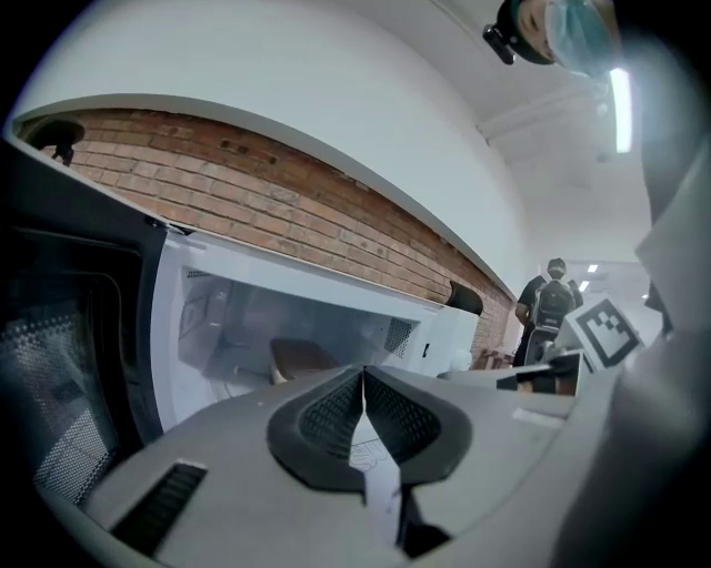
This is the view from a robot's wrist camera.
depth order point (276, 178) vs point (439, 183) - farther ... Point (439, 183)
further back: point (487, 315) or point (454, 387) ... Point (487, 315)
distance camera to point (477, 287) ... 50.1 inches
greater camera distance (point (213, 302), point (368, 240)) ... Point (368, 240)
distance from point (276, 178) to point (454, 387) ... 28.2 inches
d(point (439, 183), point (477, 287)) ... 38.8 inches
